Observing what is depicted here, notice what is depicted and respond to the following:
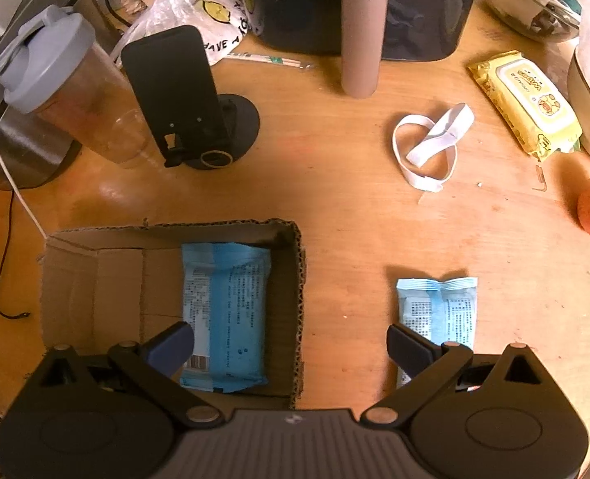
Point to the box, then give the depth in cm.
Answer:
(119, 290), 26.3 cm

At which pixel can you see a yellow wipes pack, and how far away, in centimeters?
(527,103), 22.6 centimeters

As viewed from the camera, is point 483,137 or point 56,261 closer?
point 56,261

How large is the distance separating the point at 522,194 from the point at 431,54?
0.17 metres

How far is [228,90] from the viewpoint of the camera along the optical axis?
0.30m

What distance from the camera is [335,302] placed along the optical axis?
0.25 meters

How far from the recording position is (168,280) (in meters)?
0.26

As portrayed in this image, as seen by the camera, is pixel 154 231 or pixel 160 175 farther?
pixel 160 175

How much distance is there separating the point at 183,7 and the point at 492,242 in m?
0.38

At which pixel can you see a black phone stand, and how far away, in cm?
[186, 103], 20.6 cm

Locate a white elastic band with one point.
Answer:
(428, 144)

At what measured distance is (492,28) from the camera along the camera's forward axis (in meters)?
0.29

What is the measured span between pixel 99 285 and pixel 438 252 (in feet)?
1.08

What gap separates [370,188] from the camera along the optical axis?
26.3cm

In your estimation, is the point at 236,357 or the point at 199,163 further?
the point at 199,163

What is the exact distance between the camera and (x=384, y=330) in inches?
9.38

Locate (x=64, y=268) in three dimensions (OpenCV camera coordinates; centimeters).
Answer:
(-21.8, 2.5, 22.8)

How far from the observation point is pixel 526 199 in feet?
0.80

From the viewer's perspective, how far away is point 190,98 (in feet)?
0.67

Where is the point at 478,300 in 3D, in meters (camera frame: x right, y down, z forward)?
(0.164, 0.053, 0.234)

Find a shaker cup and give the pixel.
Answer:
(67,83)

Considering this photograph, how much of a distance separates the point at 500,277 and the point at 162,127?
1.065ft
